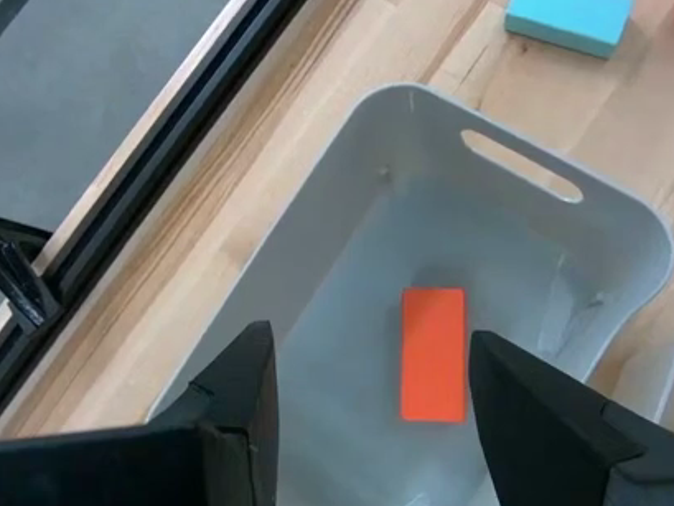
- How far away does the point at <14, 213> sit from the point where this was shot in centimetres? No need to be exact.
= 144
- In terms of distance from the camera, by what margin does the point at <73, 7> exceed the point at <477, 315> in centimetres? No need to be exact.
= 124
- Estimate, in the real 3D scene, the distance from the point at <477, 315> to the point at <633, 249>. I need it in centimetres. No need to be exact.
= 8
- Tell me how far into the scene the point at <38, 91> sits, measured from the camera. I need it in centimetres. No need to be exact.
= 149
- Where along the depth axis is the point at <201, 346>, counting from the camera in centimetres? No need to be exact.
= 22
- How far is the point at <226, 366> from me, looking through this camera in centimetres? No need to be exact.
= 8
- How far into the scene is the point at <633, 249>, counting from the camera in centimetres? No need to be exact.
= 21
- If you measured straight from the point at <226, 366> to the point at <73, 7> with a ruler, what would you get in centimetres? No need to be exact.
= 174
